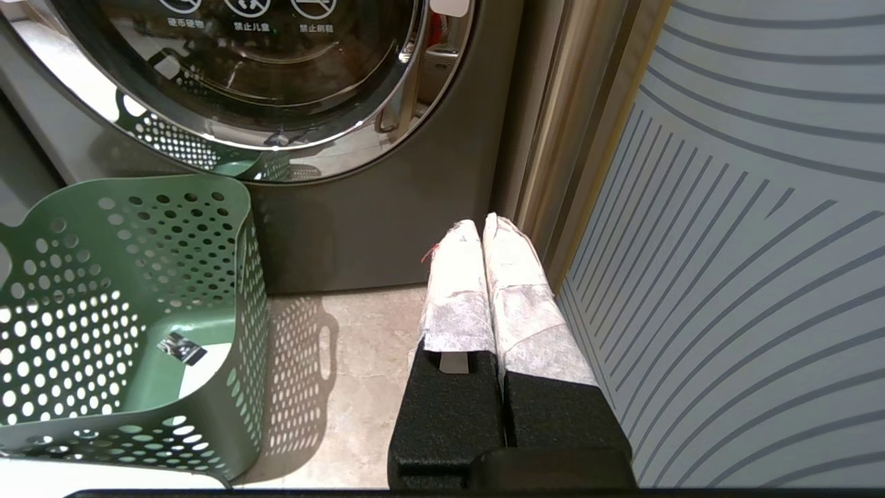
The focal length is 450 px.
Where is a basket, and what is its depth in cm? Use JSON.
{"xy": [139, 312], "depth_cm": 76.7}
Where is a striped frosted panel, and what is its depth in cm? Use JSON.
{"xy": [747, 243], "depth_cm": 19.8}
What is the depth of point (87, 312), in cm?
65.5
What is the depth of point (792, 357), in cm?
18.0
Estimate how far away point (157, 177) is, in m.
0.645
